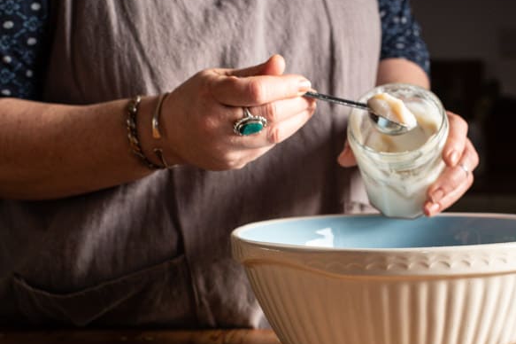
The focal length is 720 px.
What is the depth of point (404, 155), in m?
0.715
